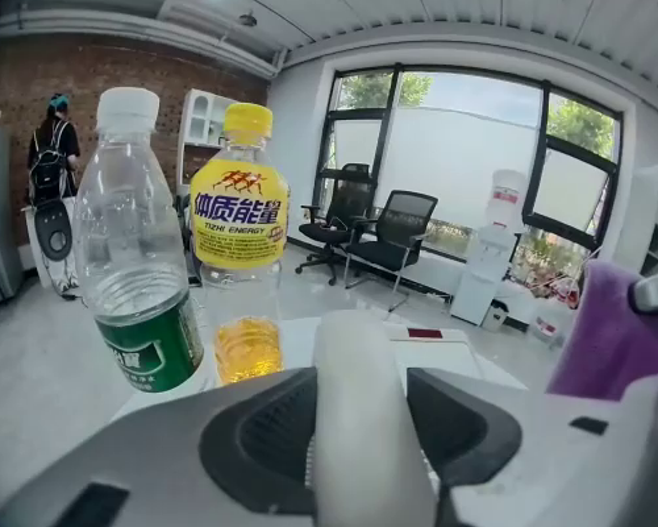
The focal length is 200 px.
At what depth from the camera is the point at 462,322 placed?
1.47 metres

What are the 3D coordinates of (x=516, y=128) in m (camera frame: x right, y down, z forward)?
(1.848, -1.434, 1.260)

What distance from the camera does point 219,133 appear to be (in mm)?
2336

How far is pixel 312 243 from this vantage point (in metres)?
2.74

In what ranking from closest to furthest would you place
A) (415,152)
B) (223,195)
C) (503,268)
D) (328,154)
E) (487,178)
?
(223,195), (503,268), (487,178), (415,152), (328,154)

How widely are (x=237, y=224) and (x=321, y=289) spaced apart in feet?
5.62

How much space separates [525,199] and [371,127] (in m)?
1.98

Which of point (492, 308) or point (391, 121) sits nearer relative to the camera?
point (492, 308)

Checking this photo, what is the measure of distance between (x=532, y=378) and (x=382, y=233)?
5.644 feet

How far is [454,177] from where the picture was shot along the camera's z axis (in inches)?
70.36

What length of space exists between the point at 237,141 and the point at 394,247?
1.76m

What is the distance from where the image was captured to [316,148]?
2600mm

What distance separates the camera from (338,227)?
2143 millimetres

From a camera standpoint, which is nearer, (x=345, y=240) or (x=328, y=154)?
(x=345, y=240)

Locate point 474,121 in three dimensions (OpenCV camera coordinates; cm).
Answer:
(148.5, -155.0, 151.3)

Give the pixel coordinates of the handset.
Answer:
(361, 431)

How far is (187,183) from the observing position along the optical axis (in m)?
2.35

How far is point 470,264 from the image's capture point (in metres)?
1.40
